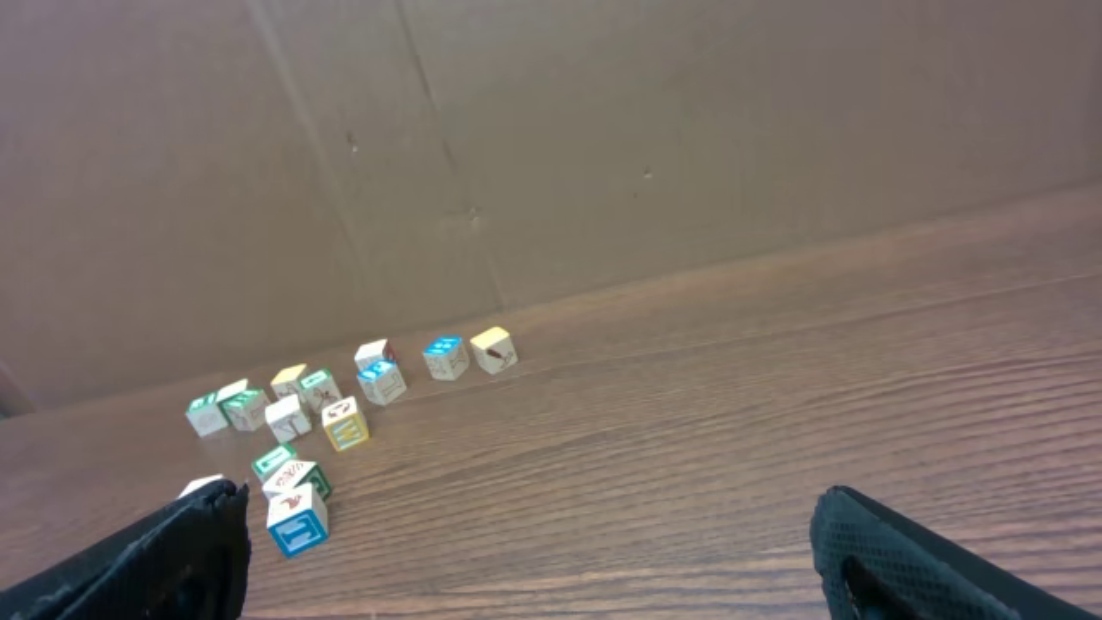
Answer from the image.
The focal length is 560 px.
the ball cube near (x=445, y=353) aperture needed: 39 mm.
